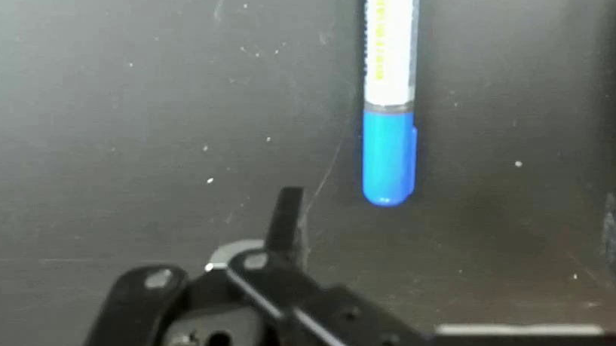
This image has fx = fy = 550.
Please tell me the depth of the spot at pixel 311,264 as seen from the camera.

It's about 0.230m away.

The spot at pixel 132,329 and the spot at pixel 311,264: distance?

Close to 0.137m.

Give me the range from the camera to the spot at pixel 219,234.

About 0.226m from the camera.

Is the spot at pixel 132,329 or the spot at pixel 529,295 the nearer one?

Closer: the spot at pixel 132,329

